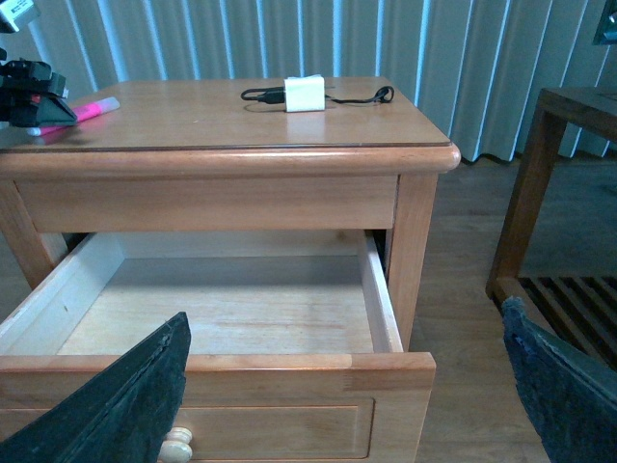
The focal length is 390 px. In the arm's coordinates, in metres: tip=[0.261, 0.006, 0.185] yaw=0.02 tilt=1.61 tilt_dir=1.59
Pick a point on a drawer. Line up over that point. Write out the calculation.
Drawer: pixel (223, 365)
Spot straight below the gripper: below the picture
Gap right in the picture ≈ -0.069 m
Gap up in the picture ≈ 0.105 m
Picture right, in the arm's axes = (cos(yaw), sin(yaw)) = (cos(0.02), sin(0.02)) = (1.000, 0.020)
Picture up, in the arm's axes = (-sin(yaw), cos(yaw)) = (-0.020, 1.000)
Move = gap right × picture right + gap up × picture up = -0.069 × (1.000, 0.020) + 0.105 × (-0.020, 1.000) = (-0.071, 0.104) m
Target = tip + move = (0.261, 0.006) + (-0.071, 0.104) = (0.190, 0.110) m
Distance to move = √((-0.071)² + 0.104²) = 0.126 m
Lined up before moving (within 0.02 m)? 0.126 ≥ 0.02, so no
